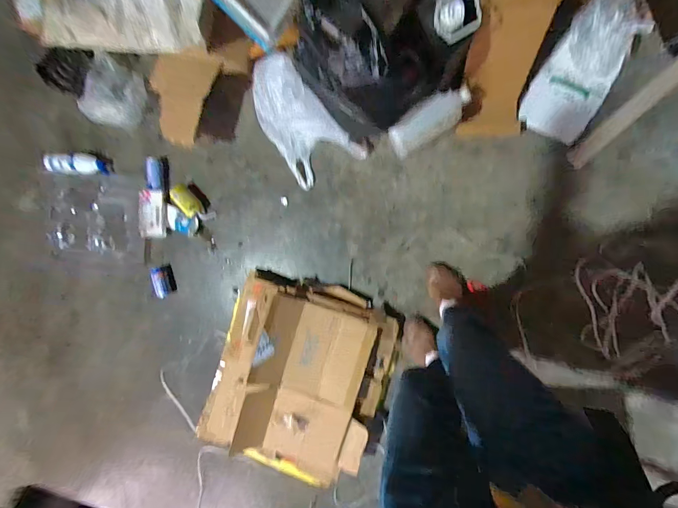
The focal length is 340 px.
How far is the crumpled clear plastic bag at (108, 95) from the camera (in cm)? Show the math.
Edge pixels: (115, 59), (91, 122)
True size ≈ 21.4 cm
Apparent size = √((115 − 91)² + (122 − 59)²) = 67 px
Depth = focal length × true size ÷ apparent size = 340 × 21.4 ÷ 67 = 108.6 cm
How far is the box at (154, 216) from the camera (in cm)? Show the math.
Edge pixels: (151, 189), (152, 238)
True size ≈ 17.0 cm
Apparent size = √((152 − 151)² + (238 − 189)²) = 49 px
Depth = focal length × true size ÷ apparent size = 340 × 17.0 ÷ 49 = 118.0 cm
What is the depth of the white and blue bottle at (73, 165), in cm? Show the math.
Edge pixels: (42, 162), (112, 165)
True size ≈ 24.1 cm
Apparent size = √((112 − 42)² + (165 − 162)²) = 70 px
Depth = focal length × true size ÷ apparent size = 340 × 24.1 ÷ 70 = 117.1 cm
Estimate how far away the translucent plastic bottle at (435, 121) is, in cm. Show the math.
Edge pixels: (390, 143), (471, 92)
True size ≈ 26.0 cm
Apparent size = √((471 − 390)² + (143 − 92)²) = 96 px
Depth = focal length × true size ÷ apparent size = 340 × 26.0 ÷ 96 = 92.1 cm
